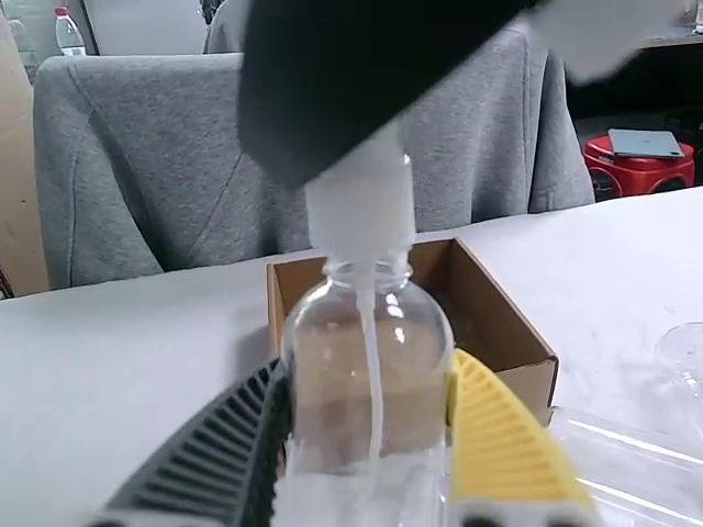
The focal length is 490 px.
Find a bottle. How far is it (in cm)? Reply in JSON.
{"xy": [367, 345], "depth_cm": 10.2}
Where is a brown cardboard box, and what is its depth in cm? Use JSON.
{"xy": [20, 235], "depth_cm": 87.2}
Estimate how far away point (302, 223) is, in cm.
45.7
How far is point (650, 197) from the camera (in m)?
0.52
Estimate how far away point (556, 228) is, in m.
0.48
